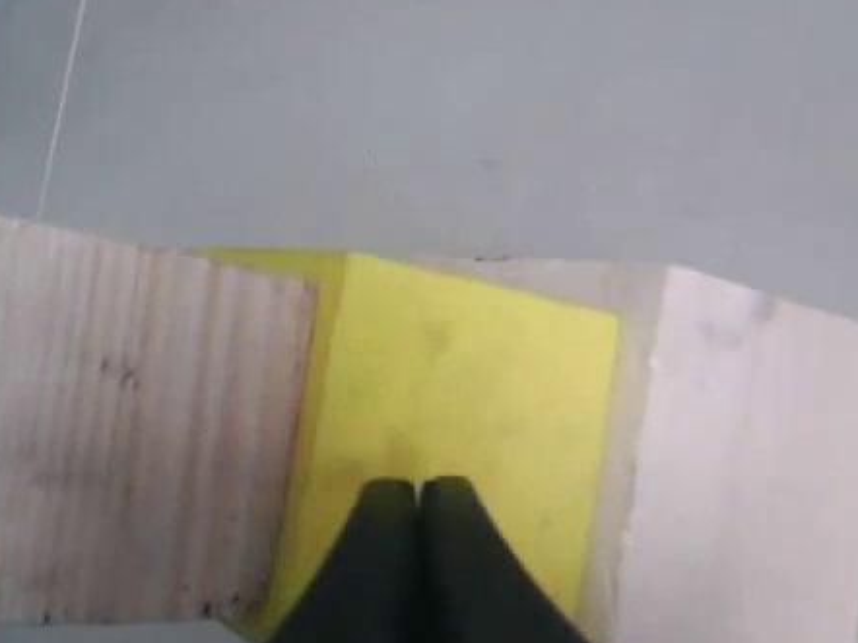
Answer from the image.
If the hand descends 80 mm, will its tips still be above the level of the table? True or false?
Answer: True
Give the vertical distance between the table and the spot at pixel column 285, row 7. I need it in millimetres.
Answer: It's 0 mm up.
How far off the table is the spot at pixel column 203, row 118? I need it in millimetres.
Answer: It's 0 mm up.
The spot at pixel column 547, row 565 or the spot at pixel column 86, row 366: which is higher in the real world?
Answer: The spot at pixel column 86, row 366 is higher.
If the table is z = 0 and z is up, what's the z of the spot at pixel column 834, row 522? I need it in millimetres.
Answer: It's 18 mm up.
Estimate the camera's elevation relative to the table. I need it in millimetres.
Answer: It's 214 mm up.
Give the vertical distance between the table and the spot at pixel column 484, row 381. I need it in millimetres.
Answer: Its height is 112 mm.
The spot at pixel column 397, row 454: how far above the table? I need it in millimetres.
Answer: Its height is 127 mm.
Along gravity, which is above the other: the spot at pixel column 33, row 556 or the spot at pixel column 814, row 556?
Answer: It's the spot at pixel column 33, row 556.
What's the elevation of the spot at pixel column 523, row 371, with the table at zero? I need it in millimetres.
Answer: Its height is 105 mm.
